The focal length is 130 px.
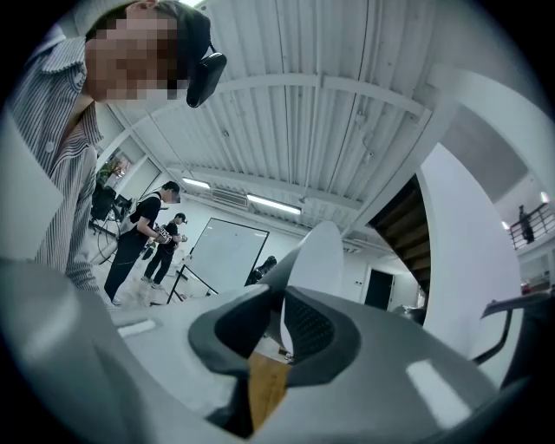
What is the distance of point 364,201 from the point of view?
2.123 meters

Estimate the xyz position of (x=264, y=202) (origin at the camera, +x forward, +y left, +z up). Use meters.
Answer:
(2.705, 0.287, 0.387)

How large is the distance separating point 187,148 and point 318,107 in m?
3.093

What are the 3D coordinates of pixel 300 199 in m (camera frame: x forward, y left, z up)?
(2.183, -0.368, 0.358)

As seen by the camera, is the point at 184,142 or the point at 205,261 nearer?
the point at 205,261

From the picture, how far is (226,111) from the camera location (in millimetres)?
1544

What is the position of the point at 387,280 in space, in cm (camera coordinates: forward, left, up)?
(302.4, -320.3, -176.0)

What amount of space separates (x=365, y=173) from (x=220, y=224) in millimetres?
2315

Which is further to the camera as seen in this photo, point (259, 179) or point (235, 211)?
point (235, 211)

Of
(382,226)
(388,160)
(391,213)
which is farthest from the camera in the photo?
(382,226)

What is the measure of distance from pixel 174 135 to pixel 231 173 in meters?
1.736

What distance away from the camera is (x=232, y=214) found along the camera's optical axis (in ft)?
14.020

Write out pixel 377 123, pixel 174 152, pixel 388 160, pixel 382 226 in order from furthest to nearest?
pixel 174 152, pixel 382 226, pixel 388 160, pixel 377 123

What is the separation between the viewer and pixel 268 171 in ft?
8.076

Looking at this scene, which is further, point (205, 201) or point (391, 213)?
point (205, 201)

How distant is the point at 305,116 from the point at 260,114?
61.6 centimetres

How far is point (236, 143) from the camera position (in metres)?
2.071

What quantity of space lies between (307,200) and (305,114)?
1.299m

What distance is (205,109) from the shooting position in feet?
5.160

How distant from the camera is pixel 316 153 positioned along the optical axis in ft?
5.602

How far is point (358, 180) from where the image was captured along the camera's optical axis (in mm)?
1813

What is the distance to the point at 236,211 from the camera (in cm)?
388.7

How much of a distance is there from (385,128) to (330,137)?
25.96 inches
